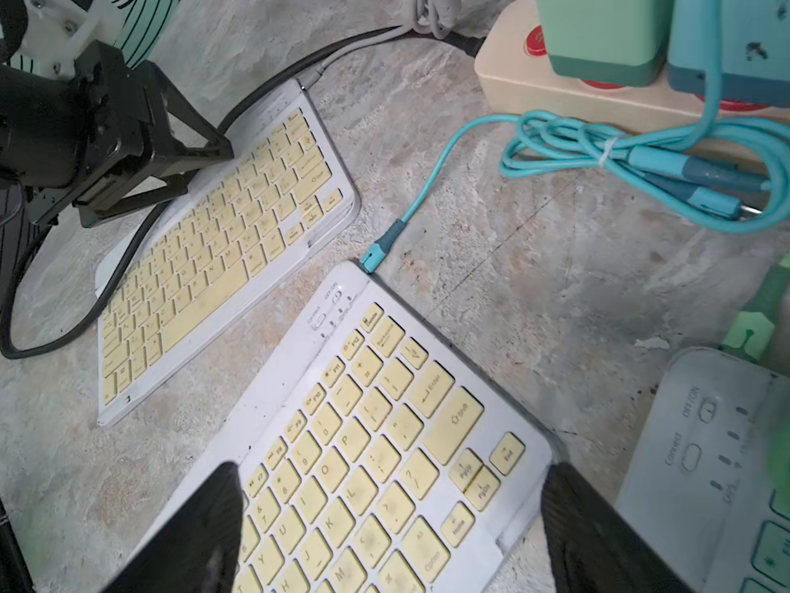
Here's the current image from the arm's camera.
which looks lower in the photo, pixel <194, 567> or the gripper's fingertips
pixel <194, 567>
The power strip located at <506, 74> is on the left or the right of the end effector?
right
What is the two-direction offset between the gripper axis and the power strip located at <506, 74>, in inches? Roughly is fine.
2in to the right and 3in up
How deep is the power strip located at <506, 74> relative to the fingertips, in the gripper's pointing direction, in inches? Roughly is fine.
6in
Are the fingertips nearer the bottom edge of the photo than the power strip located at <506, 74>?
yes
